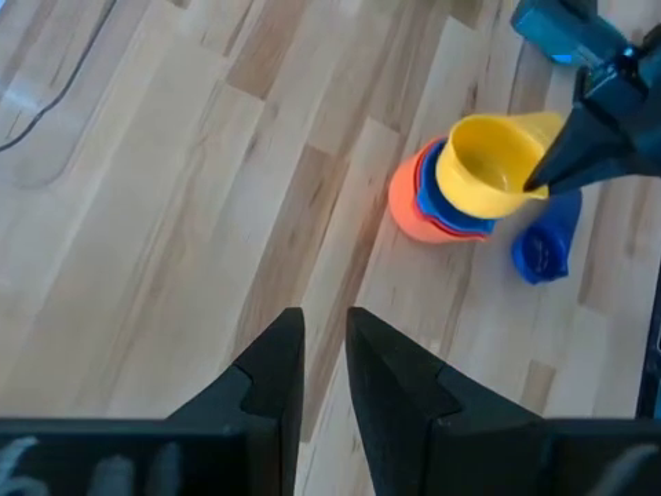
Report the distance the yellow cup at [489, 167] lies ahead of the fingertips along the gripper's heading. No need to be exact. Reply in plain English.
23 centimetres in the pointing direction.
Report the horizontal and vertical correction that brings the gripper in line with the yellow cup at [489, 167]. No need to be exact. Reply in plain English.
14 centimetres to the right and 0 centimetres up should do it.
